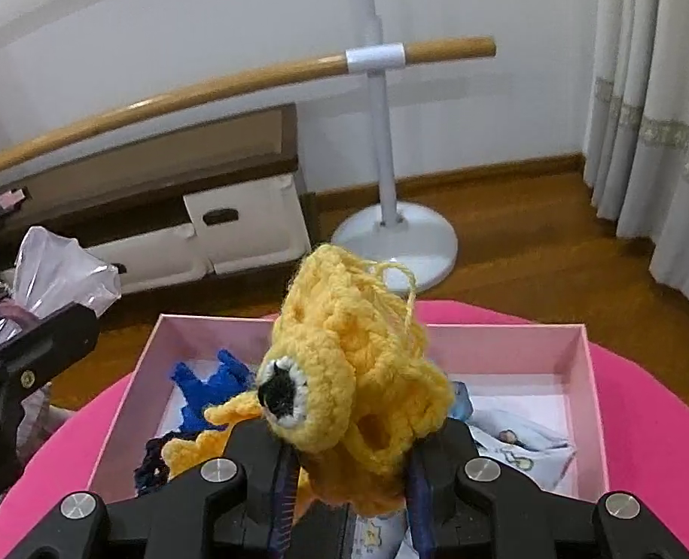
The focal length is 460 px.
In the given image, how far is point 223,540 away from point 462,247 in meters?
1.420

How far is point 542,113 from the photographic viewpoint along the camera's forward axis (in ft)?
4.841

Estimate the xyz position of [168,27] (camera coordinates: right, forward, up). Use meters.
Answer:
(-0.507, 1.121, 0.718)

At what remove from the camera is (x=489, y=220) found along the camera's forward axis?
149.1 centimetres

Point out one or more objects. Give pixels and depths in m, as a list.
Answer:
- pink box (585, 385): 0.244 m
- yellow crochet toy (352, 376): 0.086 m

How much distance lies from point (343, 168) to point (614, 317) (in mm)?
982

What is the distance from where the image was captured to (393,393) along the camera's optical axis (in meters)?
0.088

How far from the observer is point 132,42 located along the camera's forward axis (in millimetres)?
1131

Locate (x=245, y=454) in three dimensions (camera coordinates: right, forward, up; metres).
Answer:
(-0.019, 0.084, -0.034)

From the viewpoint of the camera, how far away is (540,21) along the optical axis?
4.010 ft

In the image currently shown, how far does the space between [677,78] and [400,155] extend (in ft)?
3.146

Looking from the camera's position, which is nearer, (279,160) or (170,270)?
(279,160)

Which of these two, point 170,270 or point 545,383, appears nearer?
point 545,383

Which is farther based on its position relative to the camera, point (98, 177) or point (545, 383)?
point (98, 177)

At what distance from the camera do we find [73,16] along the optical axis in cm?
103.0

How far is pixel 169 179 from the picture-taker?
1126 millimetres

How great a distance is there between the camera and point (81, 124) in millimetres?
976

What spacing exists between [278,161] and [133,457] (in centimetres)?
92.4
